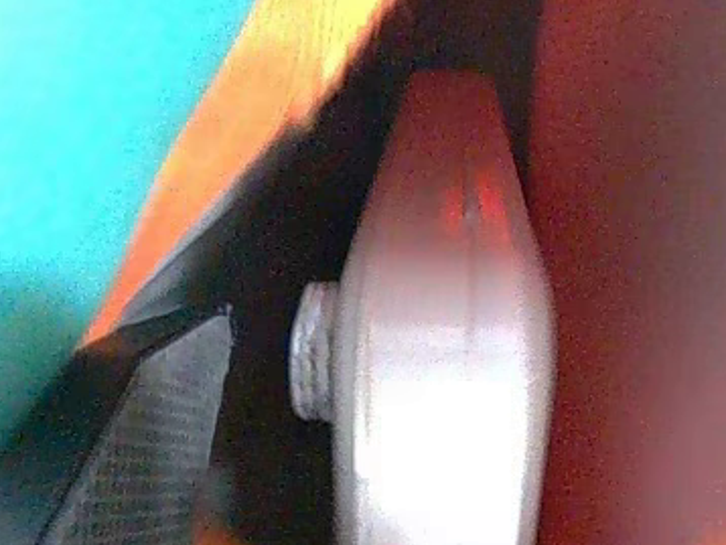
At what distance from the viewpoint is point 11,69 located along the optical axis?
0.227 feet

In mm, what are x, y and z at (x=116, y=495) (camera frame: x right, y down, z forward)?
(-21, 19, 69)

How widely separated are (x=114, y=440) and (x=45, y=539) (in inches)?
0.40

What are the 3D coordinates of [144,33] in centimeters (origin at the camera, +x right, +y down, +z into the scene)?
(-1.9, -2.1, 7.1)

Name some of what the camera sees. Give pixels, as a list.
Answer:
- white box (434, 448)

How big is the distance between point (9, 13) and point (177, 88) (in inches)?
0.56

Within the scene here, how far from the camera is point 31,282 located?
0.243 ft

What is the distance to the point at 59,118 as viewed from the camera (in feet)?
0.234

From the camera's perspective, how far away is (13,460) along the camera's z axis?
66 mm

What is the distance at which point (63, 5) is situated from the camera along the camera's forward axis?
6.9 centimetres

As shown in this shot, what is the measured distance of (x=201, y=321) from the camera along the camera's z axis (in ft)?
0.295

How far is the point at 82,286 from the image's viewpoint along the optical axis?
0.078m

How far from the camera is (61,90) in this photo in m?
0.071
